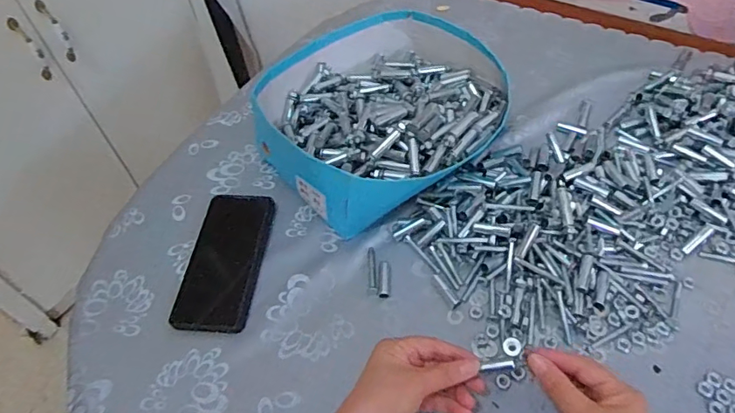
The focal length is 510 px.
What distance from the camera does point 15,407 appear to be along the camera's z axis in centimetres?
123.3

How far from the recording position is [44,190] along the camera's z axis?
1.167m

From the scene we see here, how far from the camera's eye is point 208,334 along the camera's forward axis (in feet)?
1.735

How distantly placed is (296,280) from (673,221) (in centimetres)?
41.8

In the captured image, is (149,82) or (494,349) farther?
(149,82)

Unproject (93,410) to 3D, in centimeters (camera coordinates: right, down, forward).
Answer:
(-25.3, 18.9, 49.1)

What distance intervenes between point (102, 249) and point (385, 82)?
0.396 metres

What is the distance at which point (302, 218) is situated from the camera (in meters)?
0.607

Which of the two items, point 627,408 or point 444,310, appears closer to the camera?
point 627,408

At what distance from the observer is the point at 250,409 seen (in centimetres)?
47.7

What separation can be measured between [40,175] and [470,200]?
101.3 centimetres

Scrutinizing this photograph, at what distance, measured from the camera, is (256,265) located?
572 mm

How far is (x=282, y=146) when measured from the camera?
22.91 inches

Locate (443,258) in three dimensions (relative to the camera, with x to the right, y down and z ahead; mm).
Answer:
(82, 55, 555)

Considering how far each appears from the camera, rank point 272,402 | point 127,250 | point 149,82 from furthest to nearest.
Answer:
point 149,82, point 127,250, point 272,402

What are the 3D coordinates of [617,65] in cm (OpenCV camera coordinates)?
(36.6, -20.7, 73.1)

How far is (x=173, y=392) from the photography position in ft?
1.624

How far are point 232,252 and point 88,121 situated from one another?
82.4cm

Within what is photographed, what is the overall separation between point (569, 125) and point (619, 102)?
82 mm

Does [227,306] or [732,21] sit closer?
[227,306]

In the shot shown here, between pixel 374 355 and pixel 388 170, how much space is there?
0.205 m

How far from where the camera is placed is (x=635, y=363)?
47.6 centimetres

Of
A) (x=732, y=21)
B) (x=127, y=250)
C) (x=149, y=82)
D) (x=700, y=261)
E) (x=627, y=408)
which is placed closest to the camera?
(x=627, y=408)
